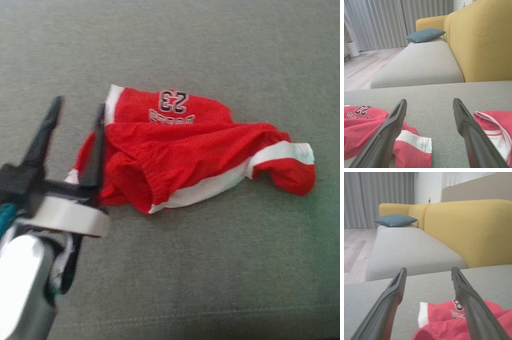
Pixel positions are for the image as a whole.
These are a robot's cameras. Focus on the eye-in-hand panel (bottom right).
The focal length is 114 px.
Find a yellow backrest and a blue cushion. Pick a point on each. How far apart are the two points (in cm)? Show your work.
Yellow backrest: pixel (475, 230), depth ≈ 65.2 cm
Blue cushion: pixel (395, 219), depth ≈ 156.8 cm
Gap across the image ≈ 81.8 cm
Depth gap = 156.8 - 65.2 = 91.6 cm
Distance = √(gap across the image² + depth gap²) = √(81.8² + 91.6²) = 122.8 cm
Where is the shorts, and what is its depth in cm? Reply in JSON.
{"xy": [437, 316], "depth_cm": 20.3}
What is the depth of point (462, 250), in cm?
77.0
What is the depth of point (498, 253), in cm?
64.4
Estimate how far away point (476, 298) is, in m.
0.071
